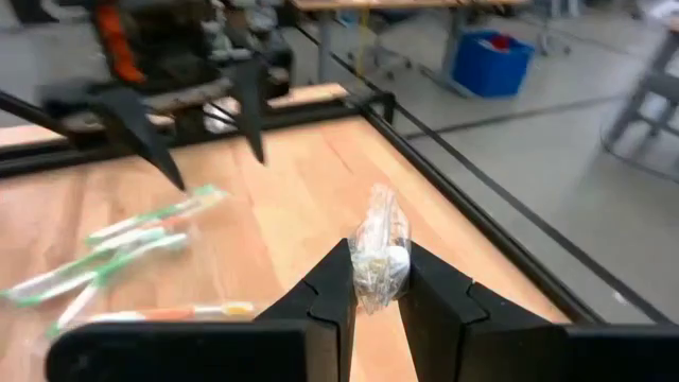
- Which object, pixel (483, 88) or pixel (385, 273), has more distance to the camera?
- The farther one is pixel (483, 88).
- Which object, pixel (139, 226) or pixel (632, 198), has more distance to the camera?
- The farther one is pixel (632, 198).
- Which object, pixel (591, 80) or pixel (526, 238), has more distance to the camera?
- The farther one is pixel (591, 80).
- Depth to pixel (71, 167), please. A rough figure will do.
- It's roughly 0.6 m from the lens.
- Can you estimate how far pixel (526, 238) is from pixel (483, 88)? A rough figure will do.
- Straight line: 1.6 m.
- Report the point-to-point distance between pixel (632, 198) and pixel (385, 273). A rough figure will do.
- Roughly 2.5 m in a straight line.
